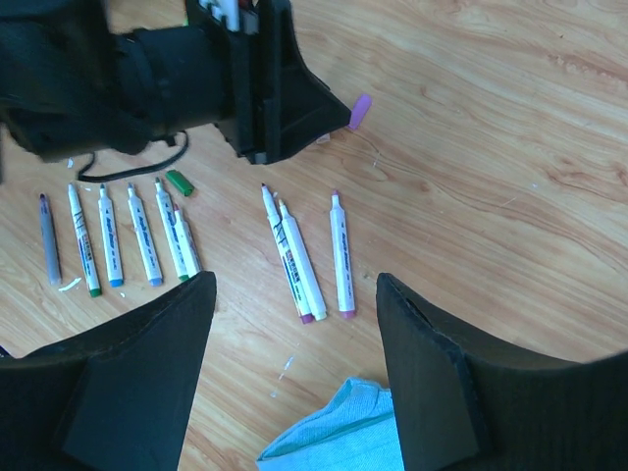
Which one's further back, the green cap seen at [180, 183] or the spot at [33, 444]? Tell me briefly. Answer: The green cap seen at [180, 183], by depth.
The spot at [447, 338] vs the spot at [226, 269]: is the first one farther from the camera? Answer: no
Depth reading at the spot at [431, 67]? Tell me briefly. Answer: 32.5 centimetres.
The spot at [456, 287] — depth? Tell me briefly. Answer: Close to 30.6 centimetres.
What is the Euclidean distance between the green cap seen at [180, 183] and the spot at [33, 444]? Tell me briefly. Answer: Best guess: 34.0 centimetres.
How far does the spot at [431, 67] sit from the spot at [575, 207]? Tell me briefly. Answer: My estimate is 16.2 centimetres.
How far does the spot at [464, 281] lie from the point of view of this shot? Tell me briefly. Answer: Roughly 30.5 centimetres from the viewpoint.
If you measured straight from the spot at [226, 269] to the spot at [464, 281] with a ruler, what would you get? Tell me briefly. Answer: Approximately 21.2 centimetres.
